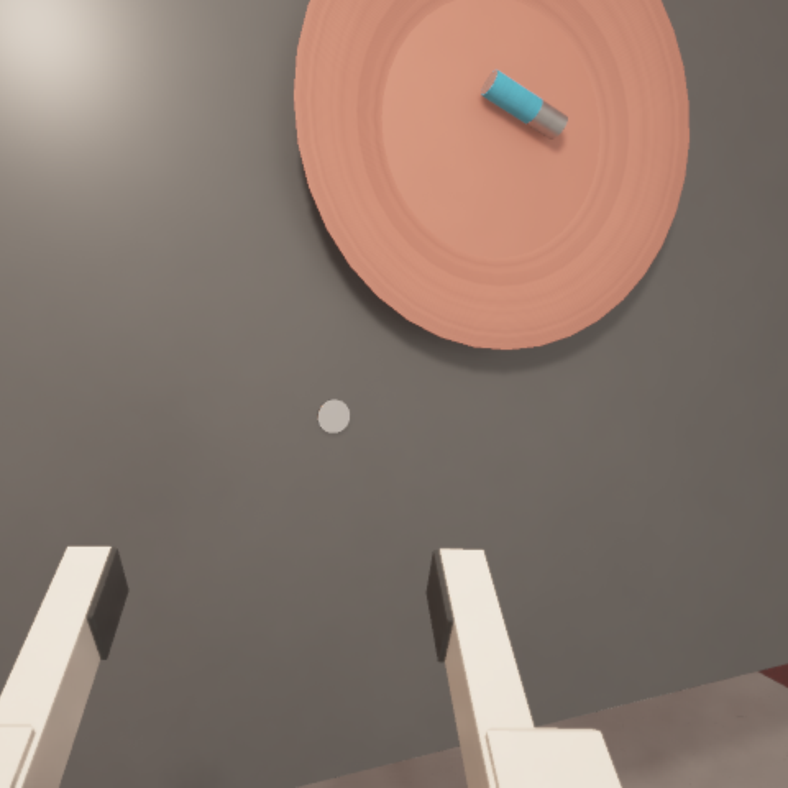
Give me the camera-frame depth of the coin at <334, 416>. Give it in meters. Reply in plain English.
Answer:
I'd estimate 0.326m.
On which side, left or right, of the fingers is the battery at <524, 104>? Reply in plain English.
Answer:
Going by the photo, right.
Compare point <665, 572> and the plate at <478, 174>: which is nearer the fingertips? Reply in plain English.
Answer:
Pretty sure it's the plate at <478, 174>.
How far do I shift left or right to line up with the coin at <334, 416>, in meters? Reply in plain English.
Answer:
For the coin at <334, 416>: 0.019m to the right.
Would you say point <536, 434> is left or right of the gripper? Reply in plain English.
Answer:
Right.
